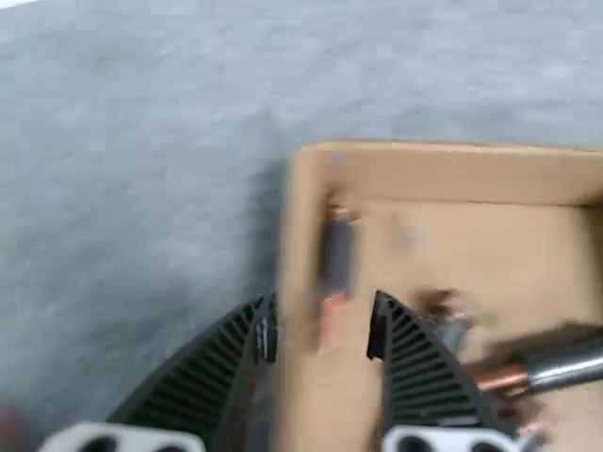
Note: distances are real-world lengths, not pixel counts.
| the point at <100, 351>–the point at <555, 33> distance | 291 millimetres. |
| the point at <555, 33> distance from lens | 244 millimetres. |
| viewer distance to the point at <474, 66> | 238 millimetres. |
